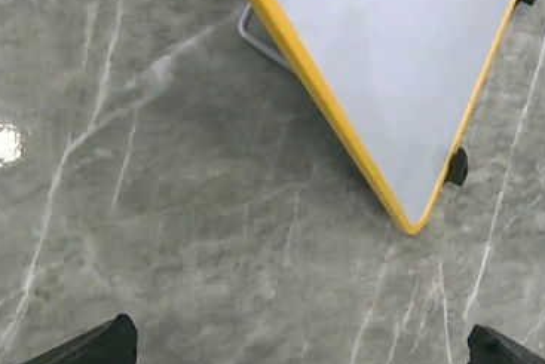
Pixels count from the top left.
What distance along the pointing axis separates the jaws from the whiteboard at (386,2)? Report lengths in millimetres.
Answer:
about 160 millimetres
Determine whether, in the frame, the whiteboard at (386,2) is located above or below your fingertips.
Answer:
above
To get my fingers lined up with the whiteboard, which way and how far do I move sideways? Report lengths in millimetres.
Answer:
31 millimetres right
